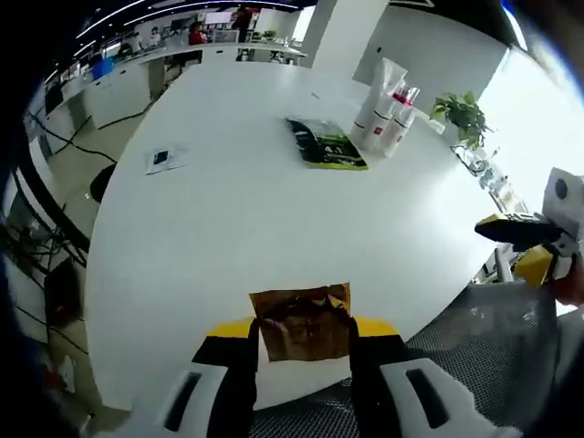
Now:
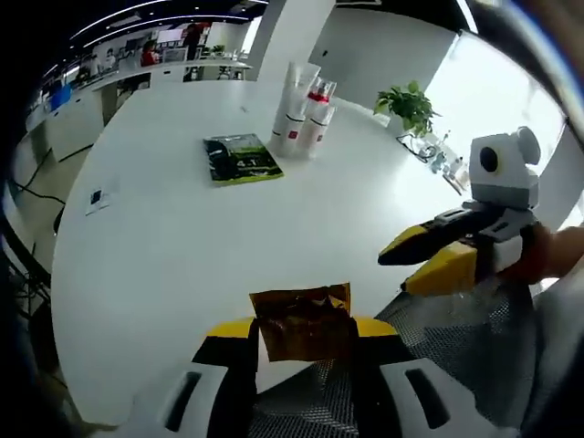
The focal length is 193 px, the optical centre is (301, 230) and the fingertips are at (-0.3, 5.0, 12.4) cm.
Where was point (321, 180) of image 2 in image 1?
[394, 178]
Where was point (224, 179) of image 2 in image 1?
[315, 161]
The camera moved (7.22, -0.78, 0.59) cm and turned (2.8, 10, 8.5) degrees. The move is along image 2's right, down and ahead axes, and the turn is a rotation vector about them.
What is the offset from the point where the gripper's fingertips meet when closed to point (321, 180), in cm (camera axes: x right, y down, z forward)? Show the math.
Same point in image 1: (394, 178)
Lens distortion: too large to triangulate
Estimated depth ~ 34.2 cm
Right of the camera ~ 3.7 cm
Down from the camera ~ -9.2 cm
From the fingertips = (right, down, depth) - fingertips = (3.7, -9.2, 34.2) - (-0.3, 5.0, 12.4) = (4.0, -14.2, 21.8) cm
Between the fingers? no
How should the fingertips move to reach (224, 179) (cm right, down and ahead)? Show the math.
Same point in image 1: (315, 161)
Lens distortion: too large to triangulate
Estimated depth ~ 26.3 cm
Right of the camera ~ -11.4 cm
Down from the camera ~ -7.6 cm
From the fingertips = (right, down, depth) - fingertips = (-11.4, -7.6, 26.3) - (-0.3, 5.0, 12.4) = (-11.1, -12.6, 13.9) cm
Between the fingers? no
